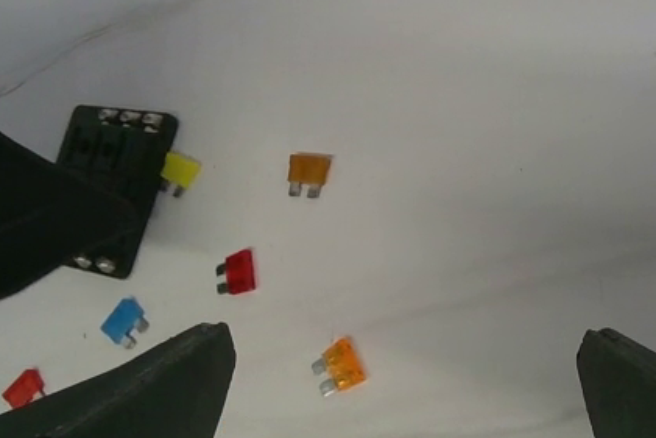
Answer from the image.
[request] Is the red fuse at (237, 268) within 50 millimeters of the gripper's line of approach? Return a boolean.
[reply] false
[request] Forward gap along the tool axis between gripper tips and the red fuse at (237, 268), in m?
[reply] 0.093 meters
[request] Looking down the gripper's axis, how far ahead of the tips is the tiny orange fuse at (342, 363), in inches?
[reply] 1.9 inches
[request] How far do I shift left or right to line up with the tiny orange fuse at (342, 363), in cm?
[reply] 2.5 centimeters to the left
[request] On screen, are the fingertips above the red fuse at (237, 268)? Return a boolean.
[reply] false
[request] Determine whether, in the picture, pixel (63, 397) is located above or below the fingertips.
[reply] below
